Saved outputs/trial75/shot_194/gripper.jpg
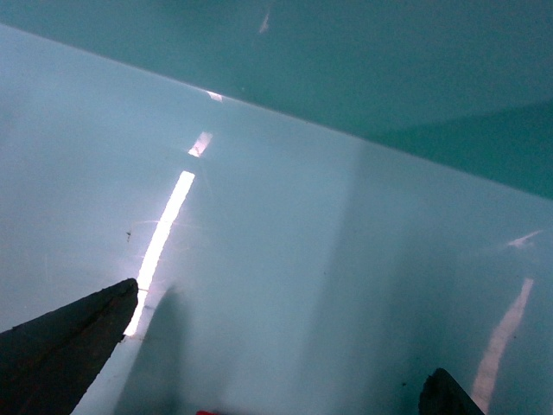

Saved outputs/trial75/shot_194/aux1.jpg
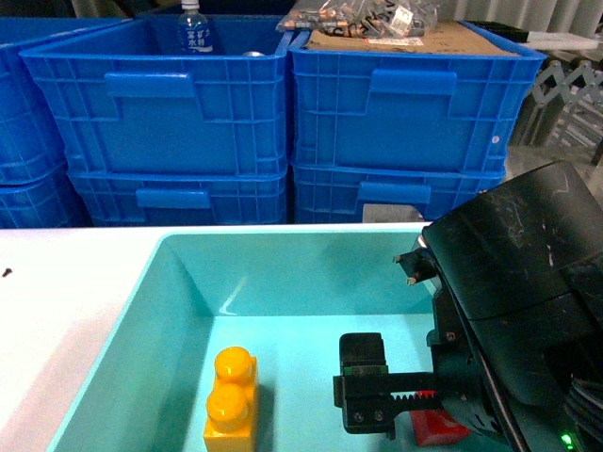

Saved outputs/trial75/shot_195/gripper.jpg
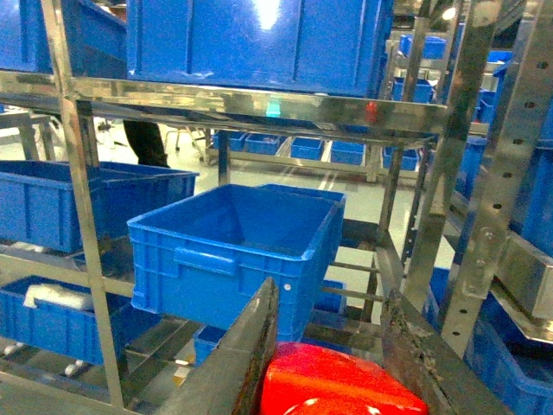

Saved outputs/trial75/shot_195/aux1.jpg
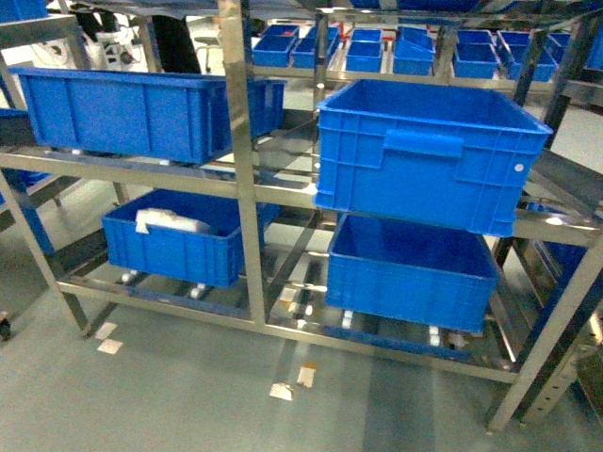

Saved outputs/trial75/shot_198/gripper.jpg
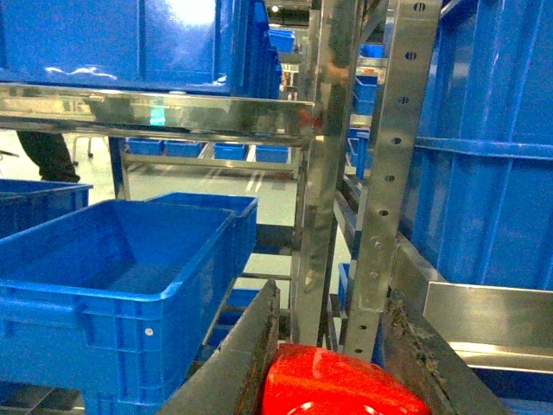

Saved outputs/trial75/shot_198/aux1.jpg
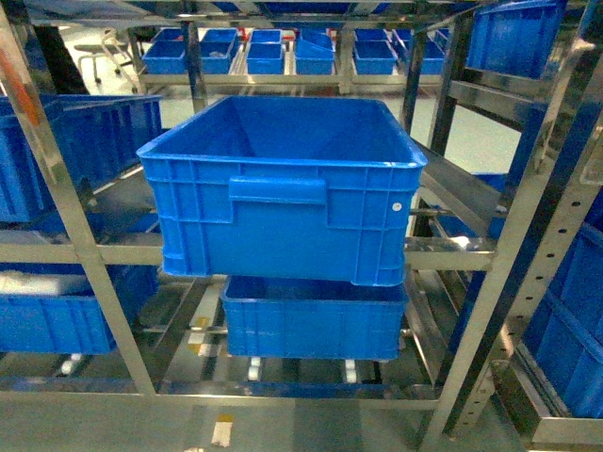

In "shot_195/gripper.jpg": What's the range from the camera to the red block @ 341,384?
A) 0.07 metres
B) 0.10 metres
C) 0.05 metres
A
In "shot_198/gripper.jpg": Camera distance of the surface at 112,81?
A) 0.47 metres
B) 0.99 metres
A
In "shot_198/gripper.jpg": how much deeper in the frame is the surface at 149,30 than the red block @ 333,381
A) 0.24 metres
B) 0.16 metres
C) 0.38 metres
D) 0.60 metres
C
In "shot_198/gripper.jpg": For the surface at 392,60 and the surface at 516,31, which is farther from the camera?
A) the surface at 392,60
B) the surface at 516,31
A
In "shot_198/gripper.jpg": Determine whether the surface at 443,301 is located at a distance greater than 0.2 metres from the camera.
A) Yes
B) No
A
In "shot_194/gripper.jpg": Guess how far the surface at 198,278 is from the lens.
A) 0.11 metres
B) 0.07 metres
A
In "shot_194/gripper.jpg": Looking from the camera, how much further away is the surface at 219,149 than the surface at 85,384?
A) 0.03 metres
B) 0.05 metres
A
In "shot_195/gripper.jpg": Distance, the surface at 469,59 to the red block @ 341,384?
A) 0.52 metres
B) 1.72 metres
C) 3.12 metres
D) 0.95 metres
A
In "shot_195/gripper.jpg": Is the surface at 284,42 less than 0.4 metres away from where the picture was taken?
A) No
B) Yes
A
